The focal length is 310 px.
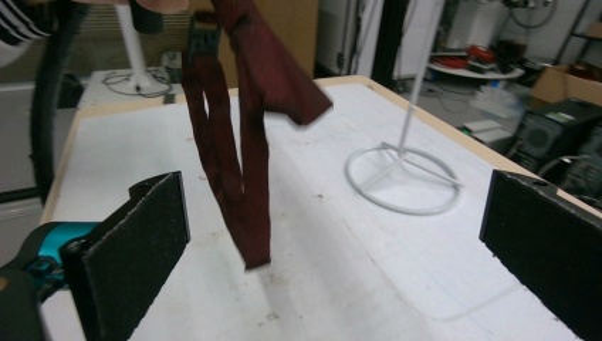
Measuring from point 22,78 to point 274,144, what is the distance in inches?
111.60

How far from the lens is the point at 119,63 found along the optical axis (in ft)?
8.708

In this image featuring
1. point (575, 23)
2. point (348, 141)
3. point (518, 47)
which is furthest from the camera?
point (518, 47)

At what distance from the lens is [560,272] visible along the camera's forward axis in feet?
0.208

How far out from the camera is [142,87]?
228.1 centimetres

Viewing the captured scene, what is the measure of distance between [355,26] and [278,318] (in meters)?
1.371

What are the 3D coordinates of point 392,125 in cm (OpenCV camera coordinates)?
(14.6, -7.1, 49.3)

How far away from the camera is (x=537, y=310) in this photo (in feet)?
0.787

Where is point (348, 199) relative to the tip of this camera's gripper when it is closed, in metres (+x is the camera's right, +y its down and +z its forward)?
(0.044, 0.026, 0.228)

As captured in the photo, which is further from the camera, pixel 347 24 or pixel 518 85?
pixel 518 85

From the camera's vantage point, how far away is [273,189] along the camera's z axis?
349mm

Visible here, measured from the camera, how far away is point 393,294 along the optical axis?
0.810ft

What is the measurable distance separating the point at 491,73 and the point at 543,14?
740 millimetres

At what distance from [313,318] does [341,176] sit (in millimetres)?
184

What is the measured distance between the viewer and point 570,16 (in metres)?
2.562

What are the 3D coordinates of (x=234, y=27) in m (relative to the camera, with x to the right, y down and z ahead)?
(-0.029, -0.063, 0.135)

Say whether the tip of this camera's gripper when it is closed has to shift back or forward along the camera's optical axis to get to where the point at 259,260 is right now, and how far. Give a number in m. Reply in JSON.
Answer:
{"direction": "forward", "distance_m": 0.077}

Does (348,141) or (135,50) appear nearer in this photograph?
(348,141)

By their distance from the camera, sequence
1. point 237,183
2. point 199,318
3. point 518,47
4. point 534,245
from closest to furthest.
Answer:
point 534,245 → point 237,183 → point 199,318 → point 518,47

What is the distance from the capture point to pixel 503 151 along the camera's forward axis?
60.21 inches

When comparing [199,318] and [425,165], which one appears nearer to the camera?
[199,318]

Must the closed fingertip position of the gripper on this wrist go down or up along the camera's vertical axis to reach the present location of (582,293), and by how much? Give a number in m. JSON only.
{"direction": "down", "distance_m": 0.017}

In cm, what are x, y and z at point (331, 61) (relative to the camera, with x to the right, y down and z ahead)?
(24.0, -84.9, 242.3)

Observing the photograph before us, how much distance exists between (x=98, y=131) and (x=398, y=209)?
425 mm

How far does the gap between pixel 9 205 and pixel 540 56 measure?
12.877 feet

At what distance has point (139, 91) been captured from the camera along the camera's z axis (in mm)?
2221

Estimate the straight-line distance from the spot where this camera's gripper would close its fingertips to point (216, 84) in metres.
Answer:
0.099
